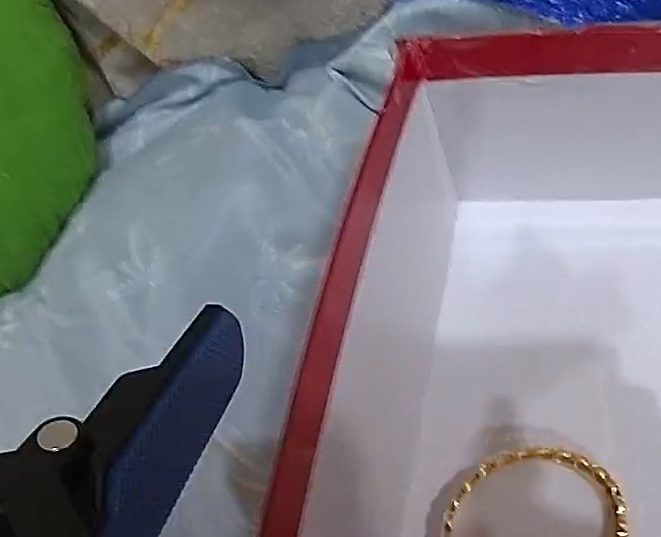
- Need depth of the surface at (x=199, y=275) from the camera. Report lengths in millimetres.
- It's about 283 millimetres away.
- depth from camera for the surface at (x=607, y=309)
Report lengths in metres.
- Depth: 0.214 metres.
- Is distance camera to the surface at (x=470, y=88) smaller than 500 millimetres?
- yes
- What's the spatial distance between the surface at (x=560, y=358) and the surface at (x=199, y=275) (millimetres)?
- The distance is about 163 millimetres.
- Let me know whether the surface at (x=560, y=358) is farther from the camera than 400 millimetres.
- no
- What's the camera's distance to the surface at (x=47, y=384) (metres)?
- I'd estimate 0.281 metres.
